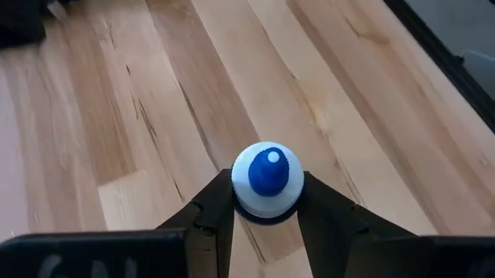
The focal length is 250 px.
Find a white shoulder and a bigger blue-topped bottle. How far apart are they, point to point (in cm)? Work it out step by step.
White shoulder: at (241, 185), depth ≈ 9.0 cm
Bigger blue-topped bottle: at (269, 174), depth ≈ 8.0 cm
Gap in the image plane ≈ 1.1 cm
Depth gap = 9.0 - 8.0 = 1.0 cm
Distance = sqrt(gap in the image plane^2 + depth gap^2) = sqrt(1.1^2 + 1.0^2) = 1.5 cm
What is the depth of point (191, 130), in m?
0.209
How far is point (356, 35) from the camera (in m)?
0.245
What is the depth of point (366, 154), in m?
0.202
